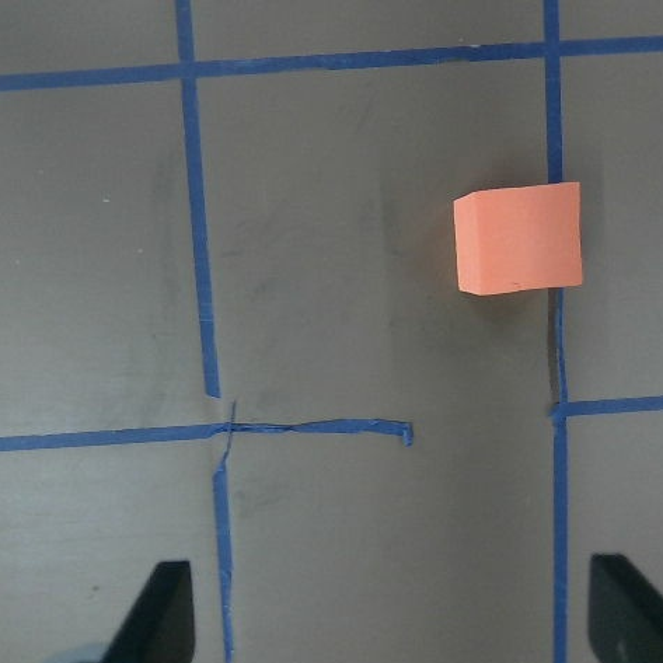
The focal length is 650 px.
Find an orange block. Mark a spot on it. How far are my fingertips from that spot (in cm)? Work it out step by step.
Where the fingertips would meet: at (386, 573), depth ≈ 16.0 cm
Orange block: at (520, 231), depth ≈ 37.6 cm
Forward = object depth − fingertip depth = 37.6 − 16.0 = 21.6 cm
Right of the fingertips ≈ 9.4 cm
Down from the fingertips ≈ -12.0 cm
Total distance = √(forward² + right² + down²) = √(21.6² + 9.4² + (-12.0)²) = 26.4 cm
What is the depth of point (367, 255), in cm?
43.6
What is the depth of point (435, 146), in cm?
42.8
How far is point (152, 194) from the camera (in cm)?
42.9
